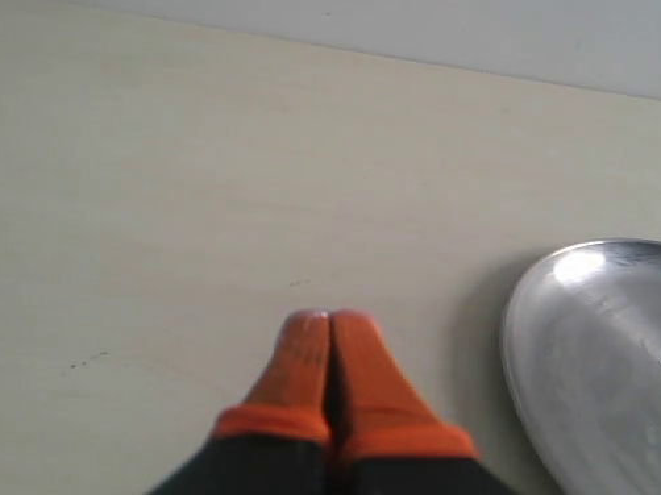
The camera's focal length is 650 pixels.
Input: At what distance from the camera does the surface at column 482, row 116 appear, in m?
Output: about 0.578 meters
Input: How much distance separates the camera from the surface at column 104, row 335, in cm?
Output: about 33.4 centimeters
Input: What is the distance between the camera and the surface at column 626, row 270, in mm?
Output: about 424 millimeters
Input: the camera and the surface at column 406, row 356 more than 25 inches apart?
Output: no
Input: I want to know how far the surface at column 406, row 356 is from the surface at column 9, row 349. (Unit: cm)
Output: about 19.8 centimeters
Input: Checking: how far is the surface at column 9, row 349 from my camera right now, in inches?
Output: about 12.6 inches
